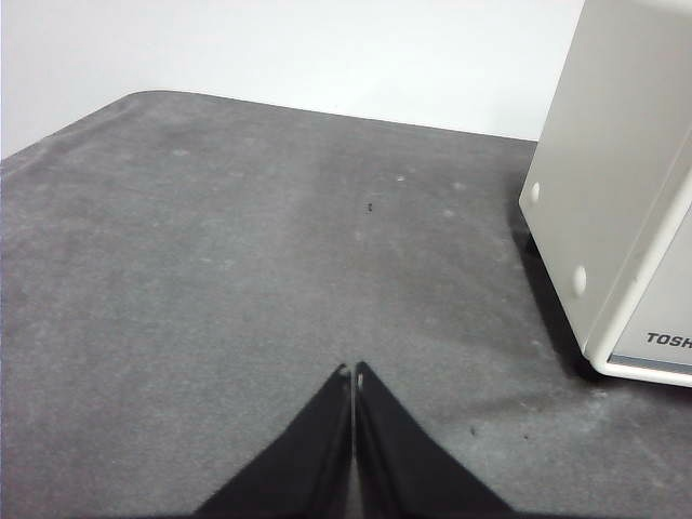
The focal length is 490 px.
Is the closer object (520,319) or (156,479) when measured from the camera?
(156,479)

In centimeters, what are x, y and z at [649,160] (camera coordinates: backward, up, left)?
(-23.4, 4.7, -14.0)

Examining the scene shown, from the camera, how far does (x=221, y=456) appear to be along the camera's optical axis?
0.741ft

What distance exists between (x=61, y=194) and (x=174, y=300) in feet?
0.59

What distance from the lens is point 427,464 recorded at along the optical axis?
7.6cm

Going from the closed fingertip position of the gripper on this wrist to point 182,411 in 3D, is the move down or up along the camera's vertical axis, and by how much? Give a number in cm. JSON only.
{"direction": "down", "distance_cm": 4.5}

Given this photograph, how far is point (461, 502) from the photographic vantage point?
0.07m

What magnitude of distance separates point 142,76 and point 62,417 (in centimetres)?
54.8

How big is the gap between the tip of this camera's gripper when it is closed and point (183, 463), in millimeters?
139

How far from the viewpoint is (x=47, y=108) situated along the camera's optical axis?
0.68 metres

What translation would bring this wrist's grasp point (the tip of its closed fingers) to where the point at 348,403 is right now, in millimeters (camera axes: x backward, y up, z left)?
(25, 1, 2)

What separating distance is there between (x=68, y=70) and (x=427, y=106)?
48.0cm

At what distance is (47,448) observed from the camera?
0.718ft

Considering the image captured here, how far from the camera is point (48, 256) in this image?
33.5 cm

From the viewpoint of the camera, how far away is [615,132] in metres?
0.27

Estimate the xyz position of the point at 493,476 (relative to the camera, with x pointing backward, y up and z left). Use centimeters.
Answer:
(-23.3, -10.2, -6.6)

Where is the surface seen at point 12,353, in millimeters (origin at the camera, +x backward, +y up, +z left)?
(-262, -50, 182)

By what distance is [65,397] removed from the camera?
0.797 ft

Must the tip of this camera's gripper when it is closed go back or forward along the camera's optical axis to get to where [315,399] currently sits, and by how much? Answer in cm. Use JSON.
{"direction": "back", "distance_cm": 2.3}

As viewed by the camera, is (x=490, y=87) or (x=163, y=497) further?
(x=490, y=87)

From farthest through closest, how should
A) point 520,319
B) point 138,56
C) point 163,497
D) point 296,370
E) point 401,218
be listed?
point 138,56, point 401,218, point 520,319, point 296,370, point 163,497

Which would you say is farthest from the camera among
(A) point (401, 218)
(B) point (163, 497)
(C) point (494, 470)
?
(A) point (401, 218)

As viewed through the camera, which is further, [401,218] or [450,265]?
[401,218]

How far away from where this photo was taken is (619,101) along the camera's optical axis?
27.3 centimetres

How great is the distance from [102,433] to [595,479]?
9.26 inches

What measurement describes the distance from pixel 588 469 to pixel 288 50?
57.3 centimetres

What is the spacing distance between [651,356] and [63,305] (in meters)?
0.33
